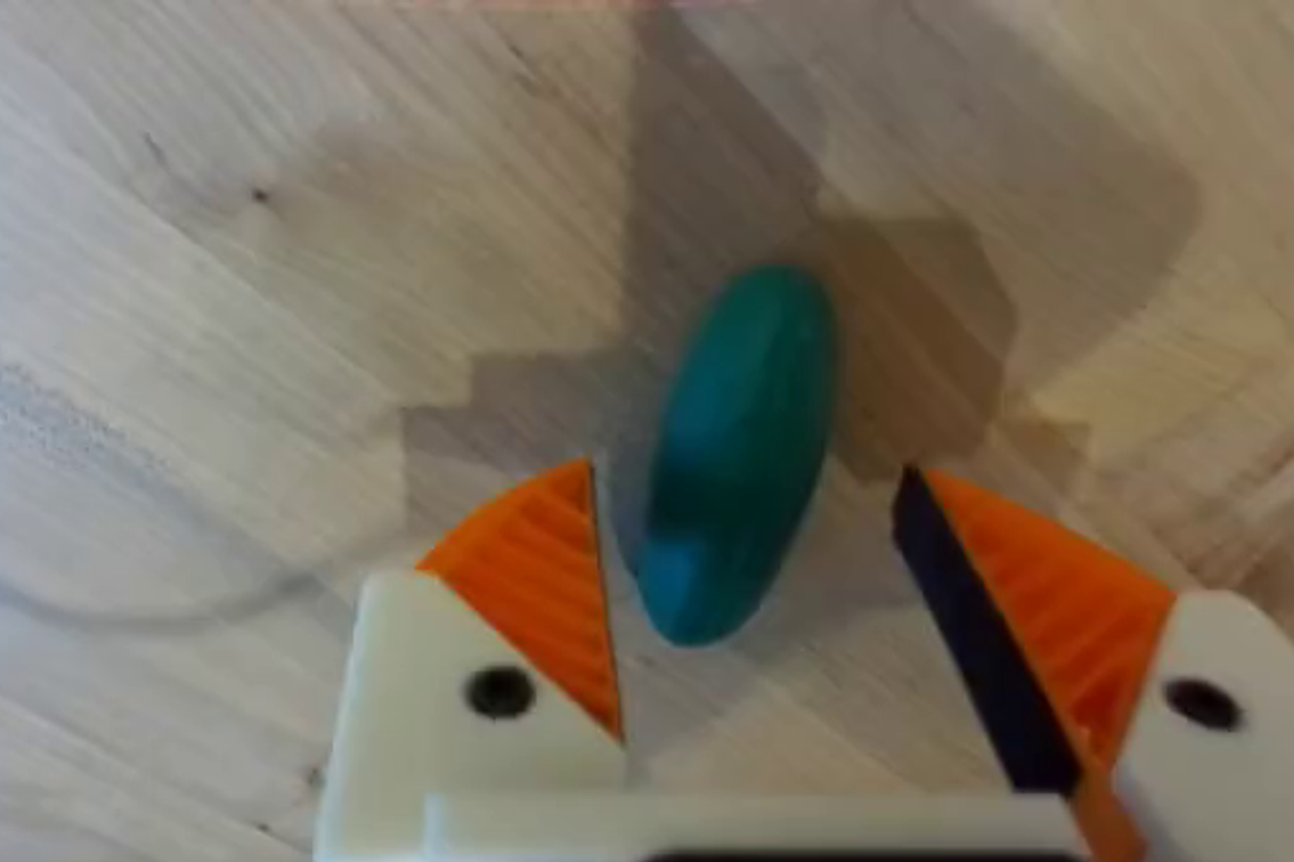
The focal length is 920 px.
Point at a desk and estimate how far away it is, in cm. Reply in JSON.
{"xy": [105, 306], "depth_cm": 18.7}
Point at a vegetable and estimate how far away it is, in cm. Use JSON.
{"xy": [741, 453], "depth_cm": 17.0}
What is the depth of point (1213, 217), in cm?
18.2
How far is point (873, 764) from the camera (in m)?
0.259
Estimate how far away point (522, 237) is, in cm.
18.1
